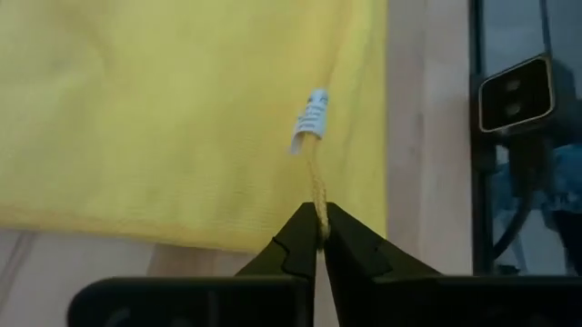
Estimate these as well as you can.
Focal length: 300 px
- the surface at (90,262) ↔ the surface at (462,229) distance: 20 cm
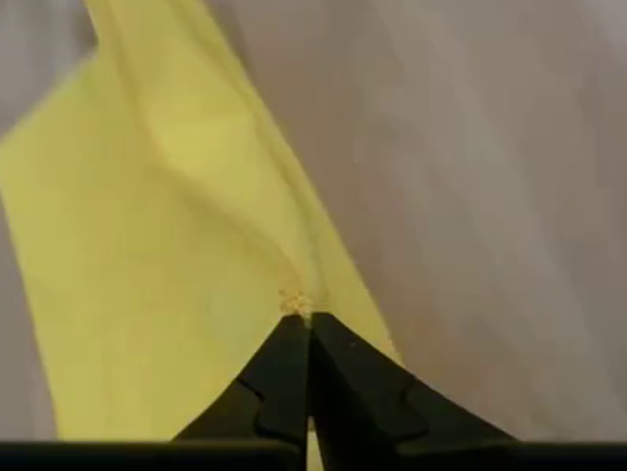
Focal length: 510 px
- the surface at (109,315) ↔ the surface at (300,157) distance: 13 cm
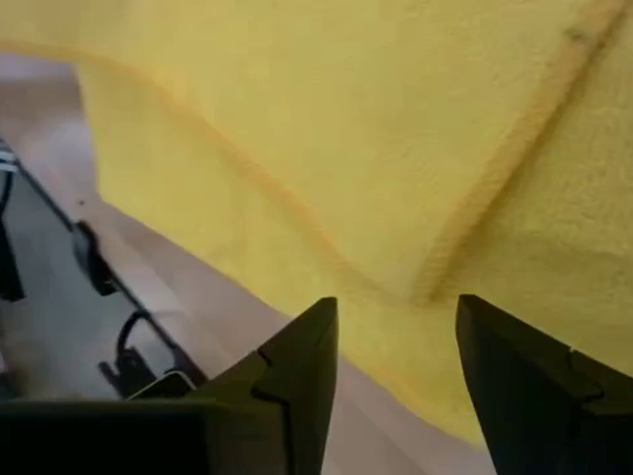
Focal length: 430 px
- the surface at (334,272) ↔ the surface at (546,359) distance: 9 cm
